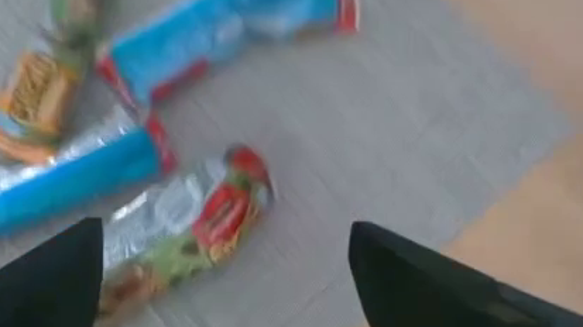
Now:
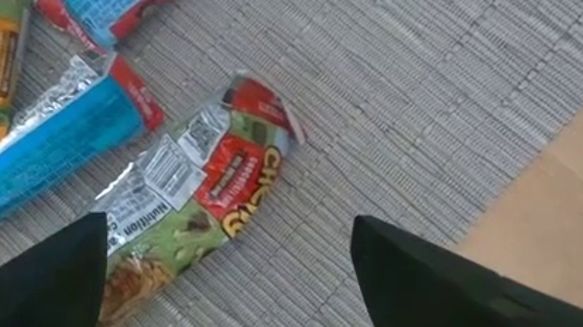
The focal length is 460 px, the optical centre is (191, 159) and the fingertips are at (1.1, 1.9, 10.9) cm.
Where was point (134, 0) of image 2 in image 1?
[170, 75]
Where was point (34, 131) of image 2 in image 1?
[77, 158]
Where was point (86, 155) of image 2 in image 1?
[114, 182]
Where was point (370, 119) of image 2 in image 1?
[332, 189]
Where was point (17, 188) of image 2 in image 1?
[55, 199]
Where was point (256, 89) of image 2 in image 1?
[248, 154]
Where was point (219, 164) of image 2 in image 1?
[213, 205]
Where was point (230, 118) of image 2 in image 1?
[226, 171]
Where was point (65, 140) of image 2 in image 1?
[99, 168]
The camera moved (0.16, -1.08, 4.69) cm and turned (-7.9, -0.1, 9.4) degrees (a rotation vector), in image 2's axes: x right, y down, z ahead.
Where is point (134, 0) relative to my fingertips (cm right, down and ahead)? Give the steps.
Same point in image 1: (170, 75)
Lens distortion: small
Without the rotation = (170, 75) rotated by (7.9, 0.1, -9.4) degrees = (151, 12)
Disparity in x = 151 - 134 = 17 px
Pixels from centre = 151 - 191 = -40 px
Depth = (focal length * move right - pixels from centre * move ahead) / disparity = (460 * 0.16 - (-40) * 4.69) / 17 = (73.6 - (-187.6)) / 17 = 261.2 / 17 = 15.4 cm
Right of the camera = (x - centre x) * depth / focal length = (134 - 191) * 15.4 / 460 = -1.9 cm
Down from the camera = (y - centre y) * depth / focal length = (0 - 159) * 15.4 / 460 = -5.3 cm
From the fingertips = (right, down, depth) - fingertips = (-1.9, -5.3, 15.4) - (1.1, 1.9, 10.9) = (-3.0, -7.2, 4.5) cm
Between the fingers? no
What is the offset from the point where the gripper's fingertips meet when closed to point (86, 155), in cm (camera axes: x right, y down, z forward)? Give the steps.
Same point in image 1: (114, 182)
Lens distortion: small
Without the rotation = (114, 182) rotated by (7.9, 0.1, -9.4) degrees = (114, 131)
Disparity in x = 114 - 86 = 28 px
Pixels from centre = 114 - 191 = -77 px
Depth = (focal length * move right - pixels from centre * move ahead) / disparity = (460 * 0.16 - (-77) * 4.69) / 28 = (73.6 - (-361.13)) / 28 = 434.73 / 28 = 15.5 cm
Right of the camera = (x - centre x) * depth / focal length = (86 - 191) * 15.5 / 460 = -3.5 cm
Down from the camera = (y - centre y) * depth / focal length = (155 - 159) * 15.5 / 460 = -0.1 cm
From the fingertips = (right, down, depth) - fingertips = (-3.5, -0.1, 15.5) - (1.1, 1.9, 10.9) = (-4.6, -2.0, 4.6) cm
Between the fingers? no
